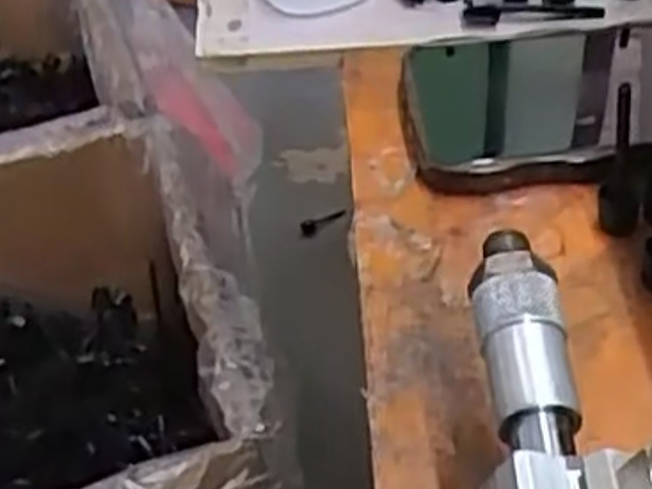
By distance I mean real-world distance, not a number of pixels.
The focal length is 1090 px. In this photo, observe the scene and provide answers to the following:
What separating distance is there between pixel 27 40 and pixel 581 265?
0.863 meters

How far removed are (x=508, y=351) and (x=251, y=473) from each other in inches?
15.64

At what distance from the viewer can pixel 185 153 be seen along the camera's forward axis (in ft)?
2.780

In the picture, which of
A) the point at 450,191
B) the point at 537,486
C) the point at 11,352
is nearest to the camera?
the point at 537,486

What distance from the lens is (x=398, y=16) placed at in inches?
19.84

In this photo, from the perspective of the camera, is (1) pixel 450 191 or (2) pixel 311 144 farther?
(2) pixel 311 144

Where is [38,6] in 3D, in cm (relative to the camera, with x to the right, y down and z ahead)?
(-28.6, -23.7, 109.8)

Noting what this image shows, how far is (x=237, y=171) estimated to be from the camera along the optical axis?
3.221 ft

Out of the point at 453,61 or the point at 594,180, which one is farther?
the point at 453,61

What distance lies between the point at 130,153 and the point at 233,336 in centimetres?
21.2

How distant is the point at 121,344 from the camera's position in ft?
3.084

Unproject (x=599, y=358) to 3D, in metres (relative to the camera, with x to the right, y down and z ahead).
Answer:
(0.090, 0.037, 0.354)

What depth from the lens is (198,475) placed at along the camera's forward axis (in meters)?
0.637

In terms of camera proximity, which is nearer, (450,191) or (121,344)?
(450,191)

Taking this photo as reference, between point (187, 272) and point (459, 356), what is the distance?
41.9 cm

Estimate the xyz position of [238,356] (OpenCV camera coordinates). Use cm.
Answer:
(-5.4, 7.0, 69.3)

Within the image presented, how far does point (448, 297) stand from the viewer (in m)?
0.379

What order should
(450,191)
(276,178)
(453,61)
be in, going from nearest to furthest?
(450,191) < (453,61) < (276,178)

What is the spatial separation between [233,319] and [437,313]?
1.156ft

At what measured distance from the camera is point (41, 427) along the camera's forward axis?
849mm

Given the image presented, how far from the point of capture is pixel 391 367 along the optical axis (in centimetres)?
36.0

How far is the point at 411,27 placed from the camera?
19.89 inches

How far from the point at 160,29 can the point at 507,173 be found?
77.9 cm
